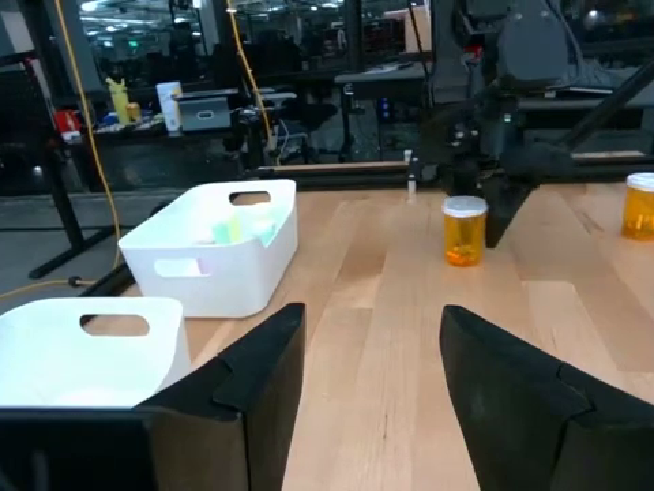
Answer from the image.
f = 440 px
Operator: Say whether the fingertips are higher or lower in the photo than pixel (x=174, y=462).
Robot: In the photo, the fingertips appear higher than pixel (x=174, y=462).
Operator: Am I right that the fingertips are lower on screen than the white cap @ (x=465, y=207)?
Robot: Yes.
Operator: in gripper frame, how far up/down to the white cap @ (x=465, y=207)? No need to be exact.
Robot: The TCP, moving up or down in the end effector's frame to center on the white cap @ (x=465, y=207), needs to go 0.06 m down.
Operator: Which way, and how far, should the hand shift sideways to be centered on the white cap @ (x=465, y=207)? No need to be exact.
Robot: 0.13 m right to line up with the white cap @ (x=465, y=207).
